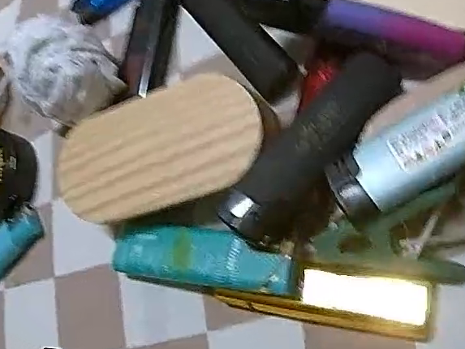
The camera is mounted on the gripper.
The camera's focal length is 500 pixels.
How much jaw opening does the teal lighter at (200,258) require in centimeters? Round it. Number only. 2
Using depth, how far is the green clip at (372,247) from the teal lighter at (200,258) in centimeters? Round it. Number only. 6
